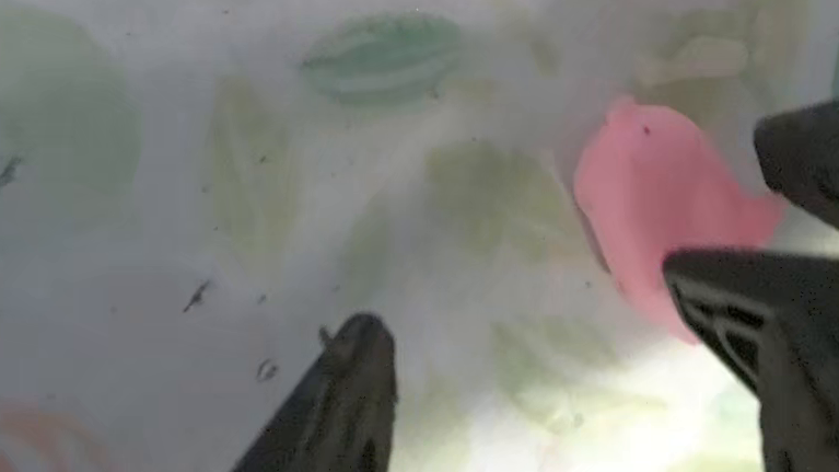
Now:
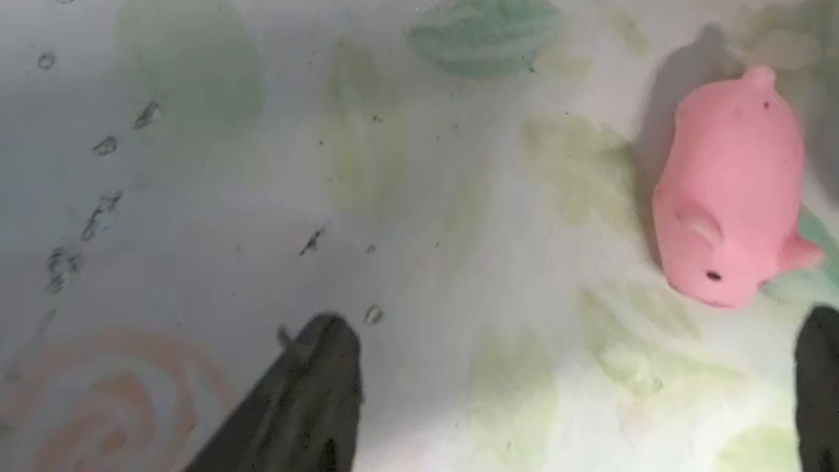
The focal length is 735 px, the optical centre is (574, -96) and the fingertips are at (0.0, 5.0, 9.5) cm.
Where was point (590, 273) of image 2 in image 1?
[503, 309]
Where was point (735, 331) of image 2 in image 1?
[661, 359]
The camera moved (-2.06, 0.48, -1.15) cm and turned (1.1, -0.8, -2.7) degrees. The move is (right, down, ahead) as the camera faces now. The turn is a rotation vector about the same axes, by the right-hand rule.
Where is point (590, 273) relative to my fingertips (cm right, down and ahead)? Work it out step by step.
Match in image 1: (503, 309)
Lens distortion: small
With the camera's turn undone = (503, 309) rotated by (-1.1, 0.8, 2.7) degrees = (493, 323)
Shift in x = 493 − 590 = -97 px
Pixels from centre = 493 − 574 = -81 px
Depth = (focal length × move right − pixels from centre × move ahead) ÷ shift = (735 × (-2.06) − (-81) × (-1.15)) ÷ (-97) = (-1514.1 − 93.15) ÷ (-97) = -1607.25 ÷ (-97) = 16.6 cm
Right of the camera ≈ 0.4 cm
Down from the camera ≈ 7.7 cm
Offset = (right, down, depth) − fingertips = (0.4, 7.7, 16.6) − (0.0, 5.0, 9.5) = (0.4, 2.7, 7.1) cm
Would the fingertips close on that exact spot? no
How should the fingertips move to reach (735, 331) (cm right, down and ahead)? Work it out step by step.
Match in image 1: (661, 359)
Lens distortion: small
With the camera's turn undone = (661, 359) rotated by (-1.1, 0.8, 2.7) degrees = (650, 383)
Shift in x = 650 − 735 = -85 px
Pixels from centre = 650 − 574 = 76 px
Depth = (focal length × move right − pixels from centre × move ahead) ÷ shift = (735 × (-2.06) − 76 × (-1.15)) ÷ (-85) = (-1514.1 − (-87.4)) ÷ (-85) = -1426.7 ÷ (-85) = 16.8 cm
Right of the camera ≈ 3.7 cm
Down from the camera ≈ 9.1 cm
Offset = (right, down, depth) − fingertips = (3.7, 9.1, 16.8) − (0.0, 5.0, 9.5) = (3.7, 4.1, 7.3) cm
Would the fingertips close on that exact spot? no
